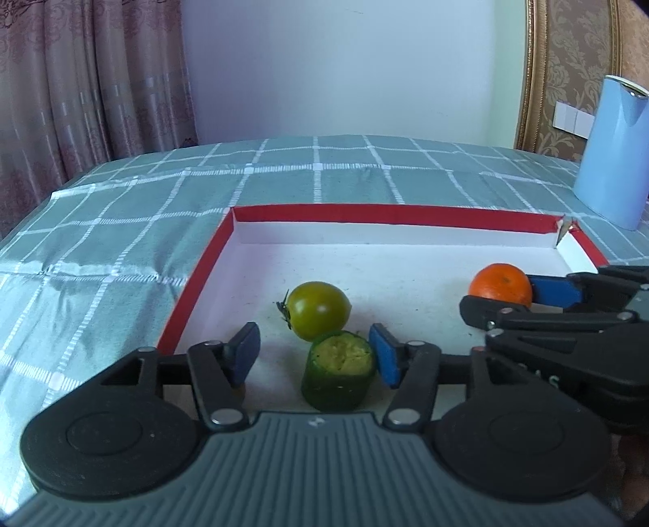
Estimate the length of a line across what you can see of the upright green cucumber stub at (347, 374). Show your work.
Actual span ≈ 3.2 cm
Edge pixels: (305, 364), (373, 381)
Span in the image = √((373 − 305)² + (381 − 364)²) = 70 px
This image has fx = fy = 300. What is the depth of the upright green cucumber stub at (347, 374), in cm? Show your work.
Distance from the camera = focal length × actual span ÷ span in the image = 300 × 3.2 ÷ 70 = 13.7 cm
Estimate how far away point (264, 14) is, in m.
0.81
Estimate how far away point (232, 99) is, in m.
1.03
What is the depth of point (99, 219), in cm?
30.7
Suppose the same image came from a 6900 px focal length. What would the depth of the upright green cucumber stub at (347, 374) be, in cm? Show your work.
Distance from the camera = focal length × actual span ÷ span in the image = 6900 × 3.2 ÷ 70 = 315.4 cm
